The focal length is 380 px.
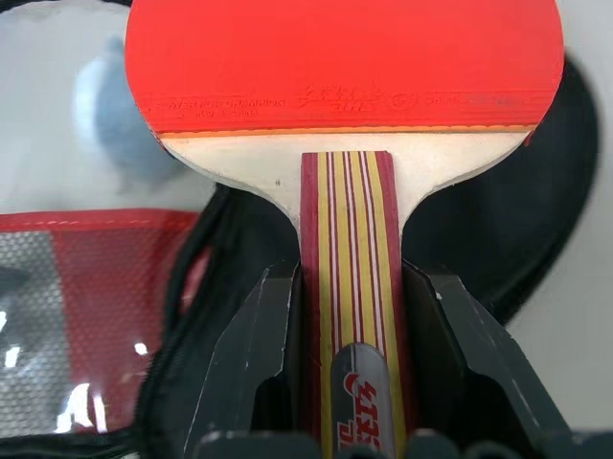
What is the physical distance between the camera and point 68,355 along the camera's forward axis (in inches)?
7.43

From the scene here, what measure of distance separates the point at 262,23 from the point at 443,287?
0.304 ft

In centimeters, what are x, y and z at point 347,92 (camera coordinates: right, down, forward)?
(1.3, -4.0, 11.0)

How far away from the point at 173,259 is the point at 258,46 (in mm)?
121

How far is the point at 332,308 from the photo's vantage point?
8.1cm

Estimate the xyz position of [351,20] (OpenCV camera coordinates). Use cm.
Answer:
(1.5, -6.3, 11.3)

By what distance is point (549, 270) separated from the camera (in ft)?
0.487

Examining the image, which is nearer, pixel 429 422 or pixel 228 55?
pixel 429 422

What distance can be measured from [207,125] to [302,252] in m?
0.049

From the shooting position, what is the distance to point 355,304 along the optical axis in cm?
8.1

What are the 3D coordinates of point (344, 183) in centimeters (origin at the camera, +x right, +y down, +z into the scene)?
(1.1, -1.2, 9.8)

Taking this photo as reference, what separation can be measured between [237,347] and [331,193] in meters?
0.048

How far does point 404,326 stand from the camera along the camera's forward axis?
0.263ft

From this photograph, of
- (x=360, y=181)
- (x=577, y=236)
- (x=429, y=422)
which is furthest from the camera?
(x=577, y=236)

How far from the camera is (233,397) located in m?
0.055

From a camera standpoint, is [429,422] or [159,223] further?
[159,223]

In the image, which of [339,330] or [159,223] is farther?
[159,223]

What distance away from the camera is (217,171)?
106 mm

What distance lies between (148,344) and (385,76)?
161mm

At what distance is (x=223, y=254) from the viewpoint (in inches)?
7.56

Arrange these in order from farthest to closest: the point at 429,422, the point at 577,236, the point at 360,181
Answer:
the point at 577,236, the point at 360,181, the point at 429,422

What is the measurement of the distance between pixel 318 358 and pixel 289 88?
0.076 meters

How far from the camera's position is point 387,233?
90 millimetres
